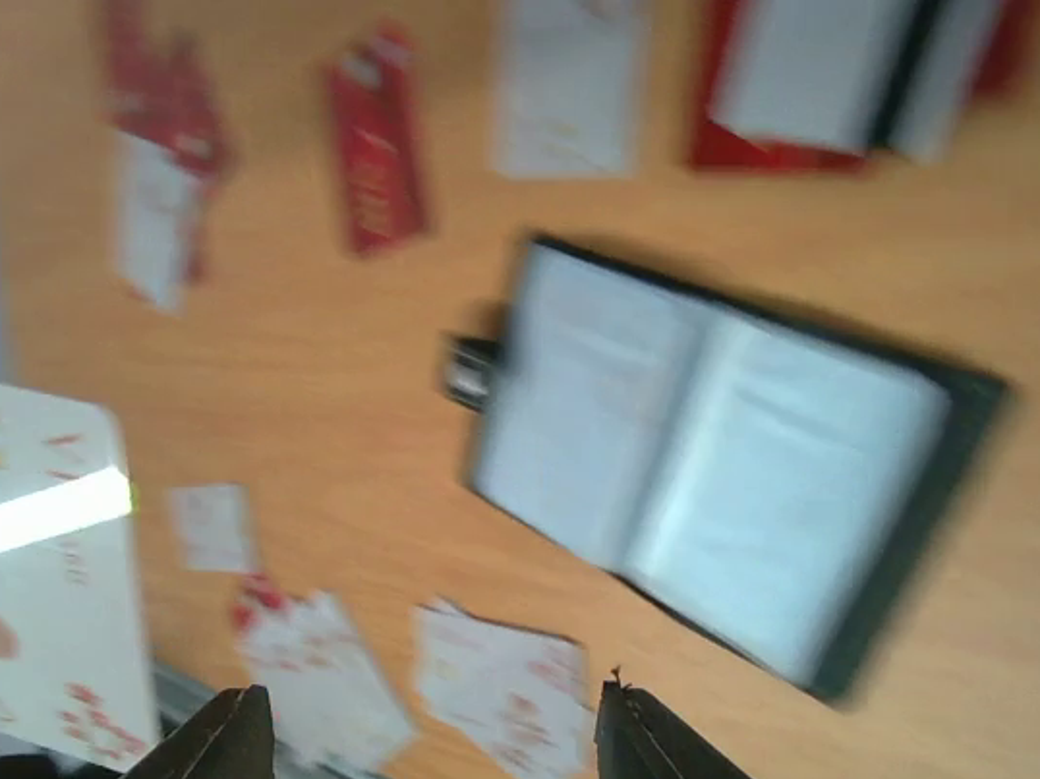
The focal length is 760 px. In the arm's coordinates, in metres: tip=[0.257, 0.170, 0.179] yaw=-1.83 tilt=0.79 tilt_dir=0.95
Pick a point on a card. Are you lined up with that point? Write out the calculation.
Card: pixel (565, 97)
Going straight down, the gripper lands at: (830, 499)
Error right in the picture ≈ -0.097 m
Error up in the picture ≈ 0.121 m
Picture right, in the arm's axes = (cos(yaw), sin(yaw)) = (cos(-1.83), sin(-1.83)) = (-0.256, -0.967)
Picture up, in the arm's axes = (-sin(yaw), cos(yaw)) = (0.967, -0.256)
Move = error right × picture right + error up × picture up = -0.097 × (-0.256, -0.967) + 0.121 × (0.967, -0.256) = (0.142, 0.063) m
Target = tip + move = (0.257, 0.170) + (0.142, 0.063) = (0.399, 0.233) m
Length of the move = √(0.142² + 0.063²) = 0.155 m
Lined up (within 0.02 m)? 0.155 ≥ 0.02, so no
